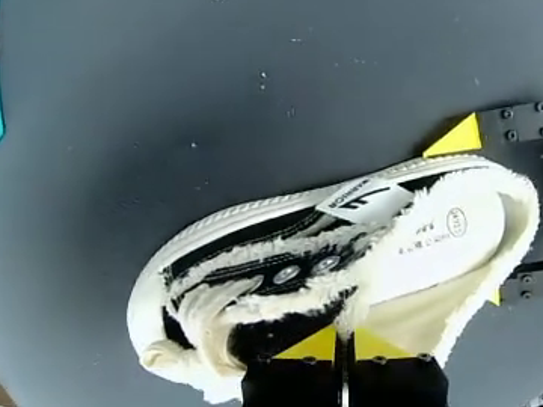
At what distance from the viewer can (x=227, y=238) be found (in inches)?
6.84

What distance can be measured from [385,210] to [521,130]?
9.2cm

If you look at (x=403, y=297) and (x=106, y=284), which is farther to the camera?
(x=106, y=284)

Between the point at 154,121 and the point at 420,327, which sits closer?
the point at 420,327

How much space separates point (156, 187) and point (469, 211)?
197 millimetres

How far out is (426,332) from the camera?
136 millimetres

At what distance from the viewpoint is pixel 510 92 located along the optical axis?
15.7 cm

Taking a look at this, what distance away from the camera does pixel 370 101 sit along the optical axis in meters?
0.18

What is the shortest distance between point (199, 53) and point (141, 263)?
15.0 centimetres

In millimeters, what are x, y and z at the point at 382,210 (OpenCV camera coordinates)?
(48, 3, 132)

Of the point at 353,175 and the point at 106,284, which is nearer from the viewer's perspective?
the point at 353,175

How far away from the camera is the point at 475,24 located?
0.15 metres

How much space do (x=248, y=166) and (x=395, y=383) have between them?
0.492 ft

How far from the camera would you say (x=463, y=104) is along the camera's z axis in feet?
0.54

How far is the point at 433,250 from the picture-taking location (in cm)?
16.0

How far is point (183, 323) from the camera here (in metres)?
0.15

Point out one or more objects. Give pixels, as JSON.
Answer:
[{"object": "shoe", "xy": [315, 267]}]

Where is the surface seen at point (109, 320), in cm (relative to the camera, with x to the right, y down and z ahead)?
(-14.7, 9.7, 23.9)
